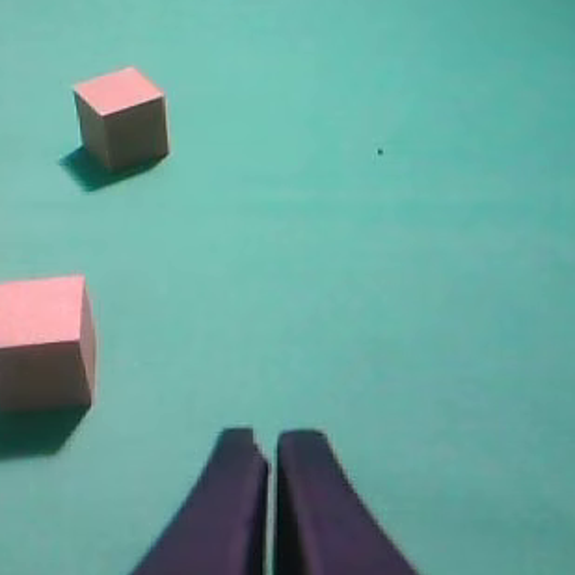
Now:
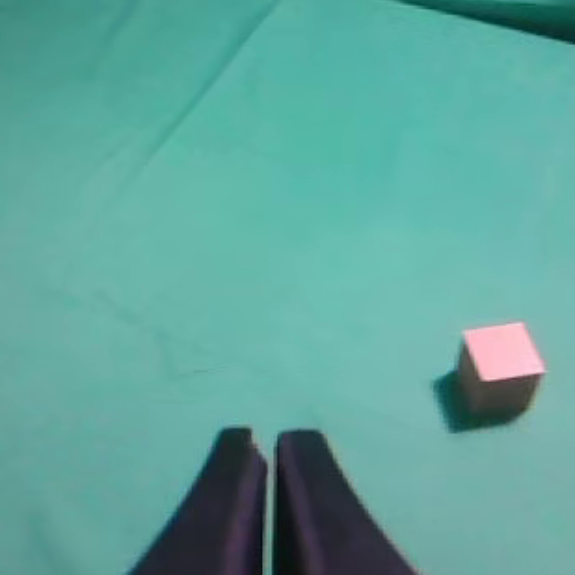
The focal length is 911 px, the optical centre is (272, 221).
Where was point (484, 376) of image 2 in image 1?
[102, 112]
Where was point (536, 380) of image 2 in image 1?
[160, 109]
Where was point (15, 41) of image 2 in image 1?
out of view
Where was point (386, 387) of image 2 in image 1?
[5, 179]
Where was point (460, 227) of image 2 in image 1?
[65, 44]
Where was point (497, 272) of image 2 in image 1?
[112, 66]
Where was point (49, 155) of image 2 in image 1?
out of view
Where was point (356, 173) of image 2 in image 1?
out of view
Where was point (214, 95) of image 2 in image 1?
out of view
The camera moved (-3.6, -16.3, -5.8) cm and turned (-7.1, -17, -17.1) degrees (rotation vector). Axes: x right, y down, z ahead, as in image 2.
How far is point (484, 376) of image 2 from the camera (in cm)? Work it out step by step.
Same point in image 1: (102, 112)
Lens distortion: small
Without the rotation = (102, 112) rotated by (7.1, 17, 17.1) degrees = (428, -9)
Shift in y = -9 - 376 = -385 px
Pixels from centre = -9 - 221 = -230 px
Depth = (focal length * move down - pixels from centre * move ahead) / shift = (911 * (-16.3) - (-230) * (-5.8)) / (-385) = (-14849.3 - 1334) / (-385) = -16183.3 / (-385) = 42.0 cm
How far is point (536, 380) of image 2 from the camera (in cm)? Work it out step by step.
Same point in image 1: (160, 109)
Lens distortion: small
Without the rotation = (160, 109) rotated by (7.1, 17, 17.1) degrees = (487, 2)
Shift in y = 2 - 380 = -378 px
Pixels from centre = 2 - 221 = -219 px
Depth = (focal length * move down - pixels from centre * move ahead) / shift = (911 * (-16.3) - (-219) * (-5.8)) / (-378) = (-14849.3 - 1270.2) / (-378) = -16119.5 / (-378) = 42.6 cm
